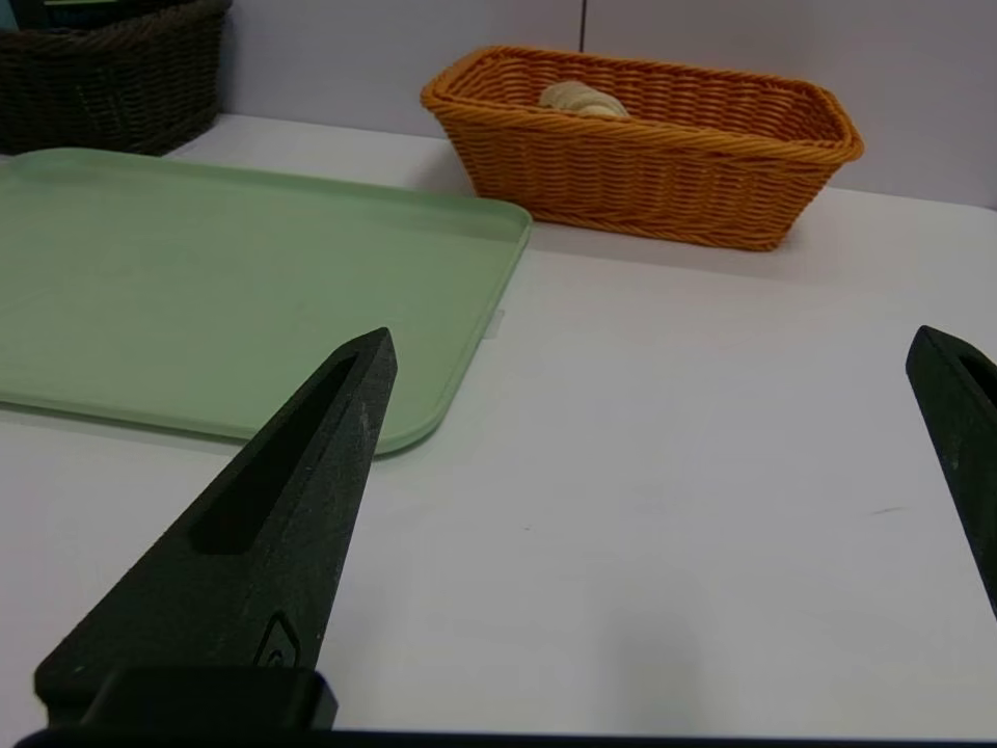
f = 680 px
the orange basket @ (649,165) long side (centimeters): 26.1
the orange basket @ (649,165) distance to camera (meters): 0.441
